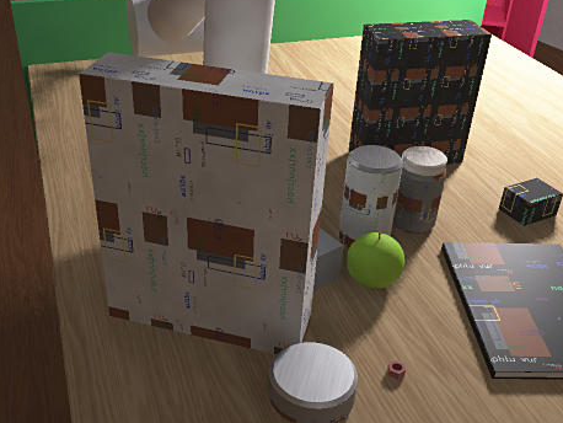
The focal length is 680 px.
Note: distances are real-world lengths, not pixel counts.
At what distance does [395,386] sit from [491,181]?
46.0cm

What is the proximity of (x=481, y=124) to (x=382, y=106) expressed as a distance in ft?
0.945

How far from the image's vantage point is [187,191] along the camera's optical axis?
0.631 m

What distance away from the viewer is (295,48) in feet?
4.820

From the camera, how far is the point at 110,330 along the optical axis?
73.2 centimetres

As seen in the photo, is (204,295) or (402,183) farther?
(402,183)

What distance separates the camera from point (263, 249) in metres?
0.644

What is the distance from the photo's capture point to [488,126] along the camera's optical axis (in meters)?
1.196

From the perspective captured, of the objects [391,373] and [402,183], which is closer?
[391,373]

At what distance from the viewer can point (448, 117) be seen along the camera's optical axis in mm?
1027

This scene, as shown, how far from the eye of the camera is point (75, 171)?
1.005 meters

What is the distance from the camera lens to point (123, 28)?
1360 mm

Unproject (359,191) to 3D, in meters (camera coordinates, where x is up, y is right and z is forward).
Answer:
(0.024, 0.093, 0.826)

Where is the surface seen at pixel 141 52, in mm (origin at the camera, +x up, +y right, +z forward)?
(236, -207, 1014)

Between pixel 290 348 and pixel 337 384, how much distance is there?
0.062m

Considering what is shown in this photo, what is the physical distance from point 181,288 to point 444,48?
519 mm
